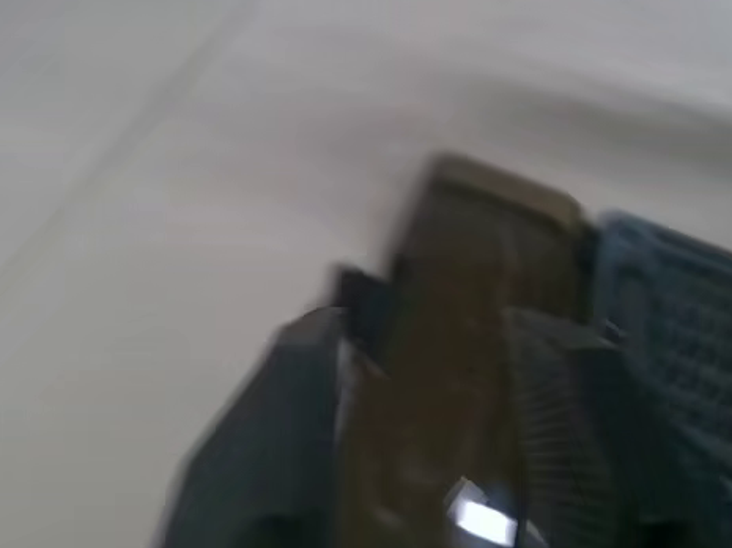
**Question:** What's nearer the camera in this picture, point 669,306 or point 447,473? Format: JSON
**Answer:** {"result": "point 447,473"}

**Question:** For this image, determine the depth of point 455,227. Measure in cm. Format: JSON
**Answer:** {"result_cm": 27.8}

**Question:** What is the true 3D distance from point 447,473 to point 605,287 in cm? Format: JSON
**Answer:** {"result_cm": 11.2}

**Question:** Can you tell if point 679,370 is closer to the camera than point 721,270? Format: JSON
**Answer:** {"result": true}

